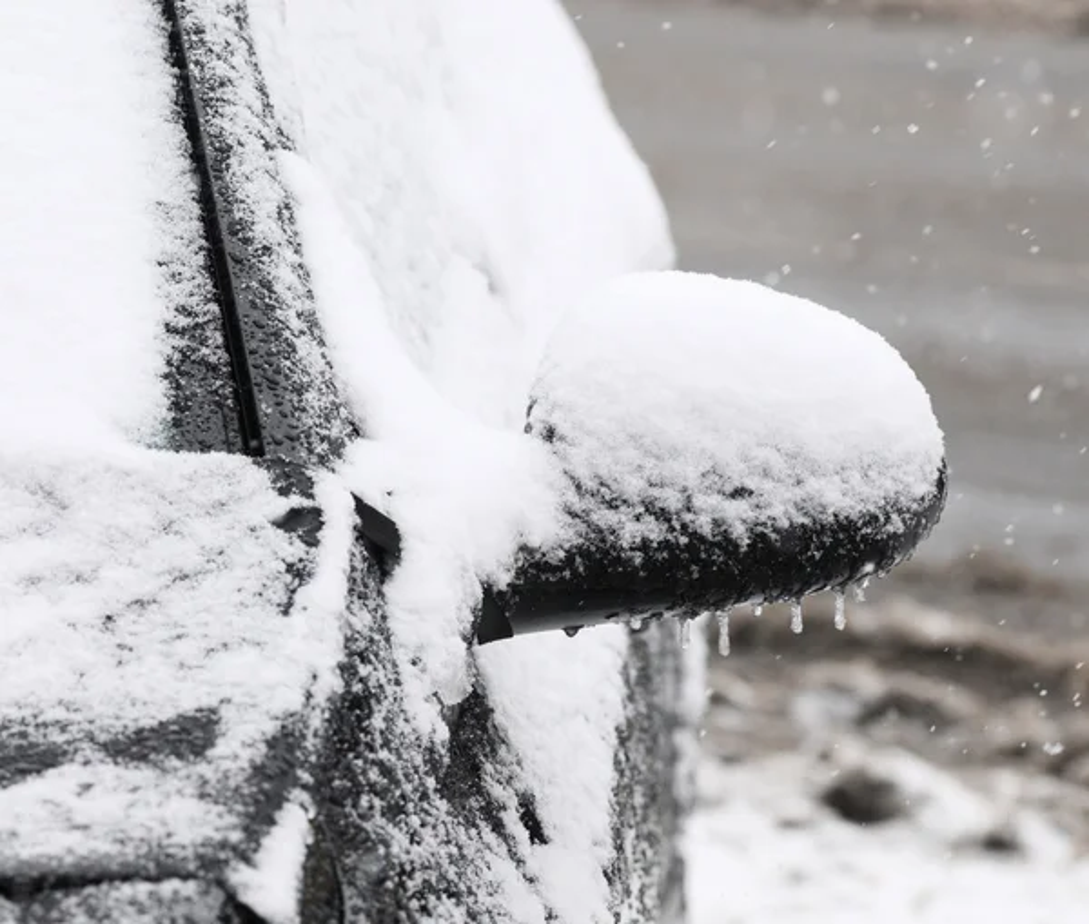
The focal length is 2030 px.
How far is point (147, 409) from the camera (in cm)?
101.5
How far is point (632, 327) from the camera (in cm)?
106.3
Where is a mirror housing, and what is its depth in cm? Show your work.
Pixel: (717, 454)
Opposite edges: (485, 592), (928, 400)
Apparent size = sqrt((928 - 485)^2 + (592 - 400)^2) = 483 px
Physical size: about 25.0 cm
Depth = focal length * physical size / apparent size = 2030 * 25.0 / 483 = 105.1 cm
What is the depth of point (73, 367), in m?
1.019
